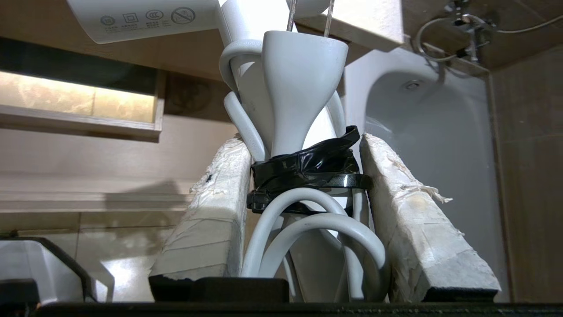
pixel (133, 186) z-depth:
30.9 inches
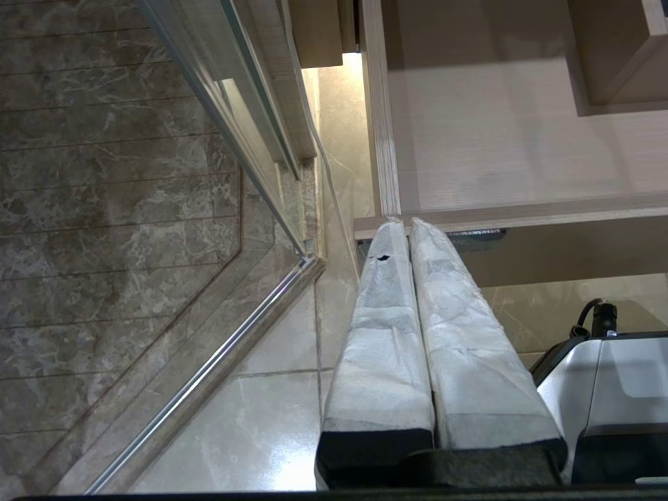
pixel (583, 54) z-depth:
19.3 inches
